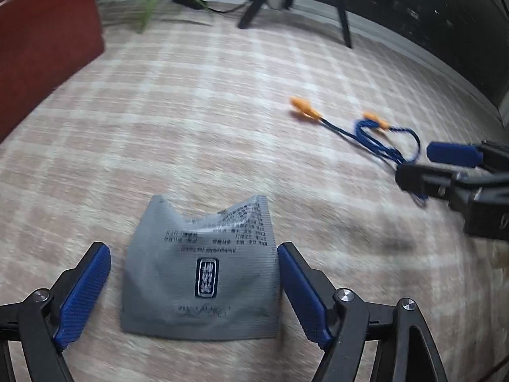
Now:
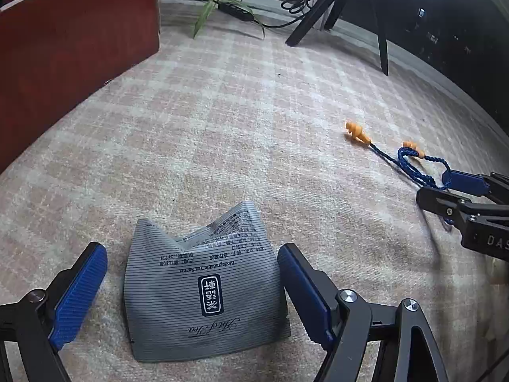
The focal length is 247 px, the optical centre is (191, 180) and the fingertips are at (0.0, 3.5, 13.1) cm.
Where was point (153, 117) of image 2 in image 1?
[91, 117]
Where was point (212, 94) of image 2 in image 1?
[149, 87]
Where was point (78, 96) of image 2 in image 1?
[29, 106]
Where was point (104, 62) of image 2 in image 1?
[52, 69]
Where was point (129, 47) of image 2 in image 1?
[75, 51]
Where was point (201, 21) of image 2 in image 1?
[147, 15]
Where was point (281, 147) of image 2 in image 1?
[214, 132]
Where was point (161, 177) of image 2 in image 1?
[93, 173]
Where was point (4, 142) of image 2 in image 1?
out of view
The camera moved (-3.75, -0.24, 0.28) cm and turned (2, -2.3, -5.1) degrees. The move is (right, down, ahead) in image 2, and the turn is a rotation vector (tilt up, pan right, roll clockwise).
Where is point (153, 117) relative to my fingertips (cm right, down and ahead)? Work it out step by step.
Same point in image 1: (91, 117)
Lens distortion: too large to triangulate
Depth by eye ≈ 17.6 cm
Right of the camera = (x − centre x) × depth / focal length = (153 − 191) × 17.6 / 247 = -2.7 cm
Down from the camera = (y − centre y) × depth / focal length = (117 − 180) × 17.6 / 247 = -4.5 cm
From the fingertips = (right, down, depth) − fingertips = (-2.7, -4.5, 17.6) − (0.0, 3.5, 13.1) = (-2.7, -8.0, 4.5) cm
Between the fingers? no
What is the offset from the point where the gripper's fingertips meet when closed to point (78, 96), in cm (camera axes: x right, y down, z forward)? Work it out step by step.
Same point in image 1: (29, 106)
Lens distortion: too large to triangulate
Depth by eye ≈ 18.1 cm
Right of the camera ≈ -9.4 cm
Down from the camera ≈ -6.9 cm
From the fingertips = (right, down, depth) − fingertips = (-9.4, -6.9, 18.1) − (0.0, 3.5, 13.1) = (-9.4, -10.4, 5.0) cm
Between the fingers? no
